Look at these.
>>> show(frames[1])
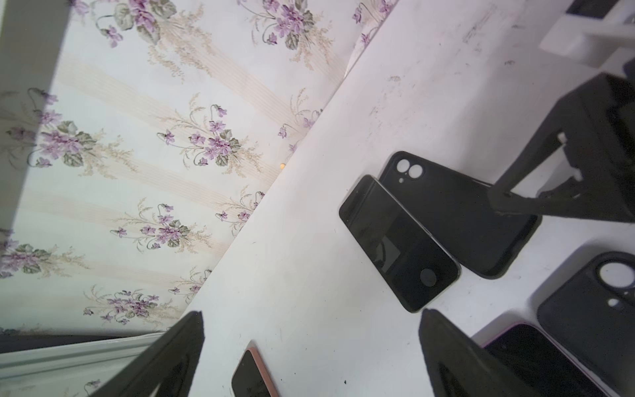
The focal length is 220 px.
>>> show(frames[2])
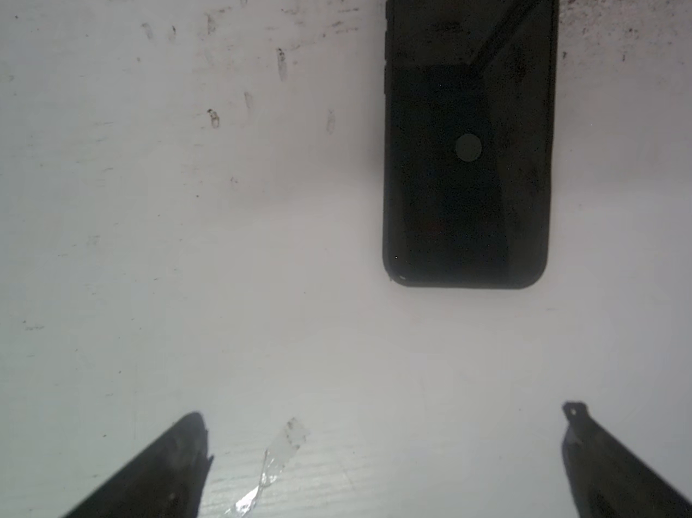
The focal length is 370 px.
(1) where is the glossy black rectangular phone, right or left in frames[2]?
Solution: right
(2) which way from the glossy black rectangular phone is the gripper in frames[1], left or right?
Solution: left
